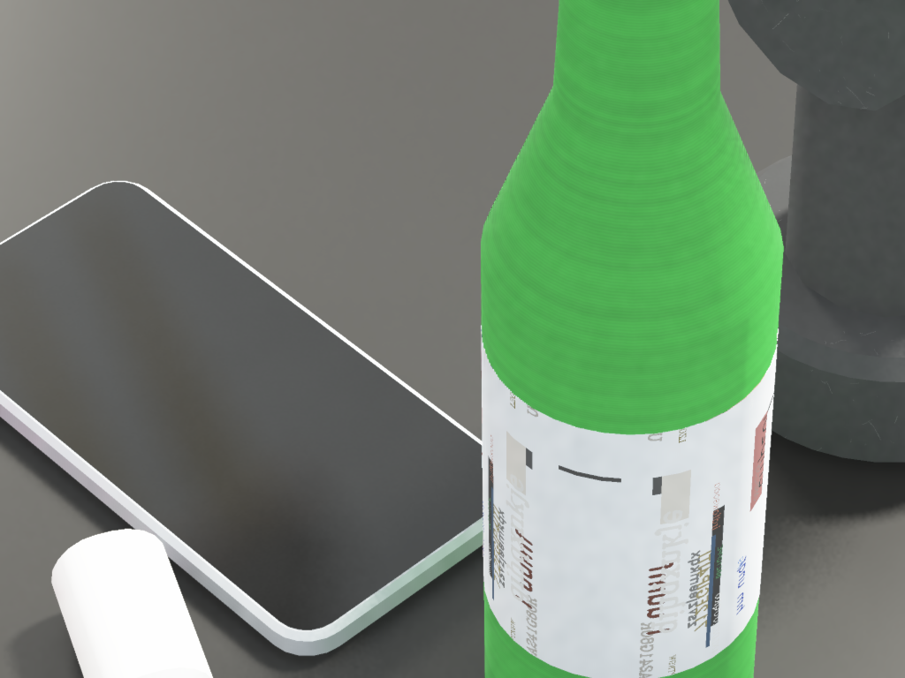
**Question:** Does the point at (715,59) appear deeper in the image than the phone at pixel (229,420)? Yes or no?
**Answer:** No.

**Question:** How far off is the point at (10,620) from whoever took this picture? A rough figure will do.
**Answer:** 84 cm.

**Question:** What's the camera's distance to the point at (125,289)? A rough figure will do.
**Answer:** 90 cm.

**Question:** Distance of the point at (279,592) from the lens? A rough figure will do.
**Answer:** 83 cm.

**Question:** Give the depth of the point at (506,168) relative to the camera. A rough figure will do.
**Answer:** 95 cm.

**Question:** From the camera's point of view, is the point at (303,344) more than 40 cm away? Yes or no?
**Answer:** Yes.

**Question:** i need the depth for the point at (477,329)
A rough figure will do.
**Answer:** 90 cm.

